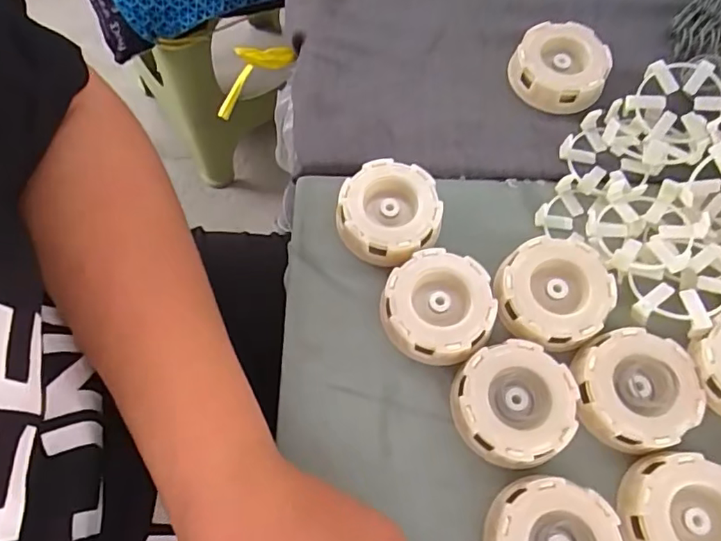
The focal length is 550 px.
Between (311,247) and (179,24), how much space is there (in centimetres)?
55.7

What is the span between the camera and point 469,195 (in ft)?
1.145

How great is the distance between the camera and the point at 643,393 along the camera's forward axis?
0.931 ft

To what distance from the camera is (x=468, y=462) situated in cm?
28.4

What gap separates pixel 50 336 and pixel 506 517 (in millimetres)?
232

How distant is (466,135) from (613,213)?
0.101 metres

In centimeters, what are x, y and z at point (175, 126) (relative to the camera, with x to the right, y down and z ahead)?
(-35.6, -27.8, 106.0)

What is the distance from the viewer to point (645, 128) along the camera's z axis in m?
0.339

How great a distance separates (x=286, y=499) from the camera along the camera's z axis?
225 millimetres

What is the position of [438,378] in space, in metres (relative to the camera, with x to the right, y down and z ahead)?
(0.043, 0.059, 0.303)

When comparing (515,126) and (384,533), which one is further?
(515,126)

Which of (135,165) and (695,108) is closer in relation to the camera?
(135,165)

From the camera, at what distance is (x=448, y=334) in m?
0.287

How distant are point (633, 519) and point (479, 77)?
0.894 ft

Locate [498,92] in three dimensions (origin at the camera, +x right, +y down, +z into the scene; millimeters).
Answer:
(91, -117, 363)

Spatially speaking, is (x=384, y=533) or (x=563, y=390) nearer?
(x=384, y=533)

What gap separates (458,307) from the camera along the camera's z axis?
0.303m

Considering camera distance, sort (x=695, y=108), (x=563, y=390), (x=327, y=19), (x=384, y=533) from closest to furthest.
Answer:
(x=384, y=533), (x=563, y=390), (x=695, y=108), (x=327, y=19)

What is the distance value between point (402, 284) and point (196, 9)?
59.6 cm

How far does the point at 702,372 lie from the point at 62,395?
0.311 metres

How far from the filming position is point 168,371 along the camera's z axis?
9.50 inches

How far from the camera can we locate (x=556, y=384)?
279 mm

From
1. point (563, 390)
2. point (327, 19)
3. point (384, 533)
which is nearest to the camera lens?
point (384, 533)
